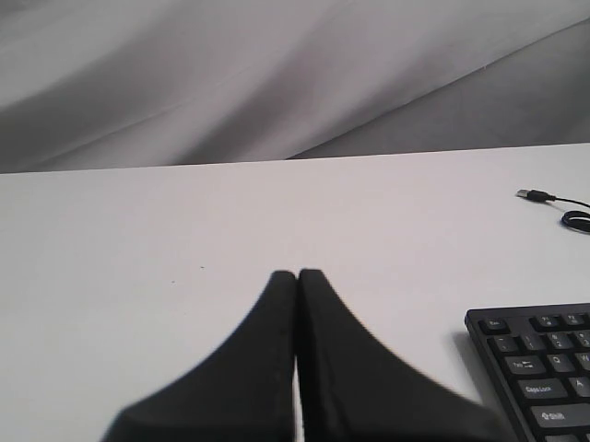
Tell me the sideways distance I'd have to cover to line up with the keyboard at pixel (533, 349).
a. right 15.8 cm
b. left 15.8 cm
a. right 15.8 cm
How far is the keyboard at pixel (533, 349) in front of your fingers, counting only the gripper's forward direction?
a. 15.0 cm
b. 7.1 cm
a. 15.0 cm
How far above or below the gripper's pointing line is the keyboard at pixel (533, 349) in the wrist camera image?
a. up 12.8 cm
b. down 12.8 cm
b. down 12.8 cm
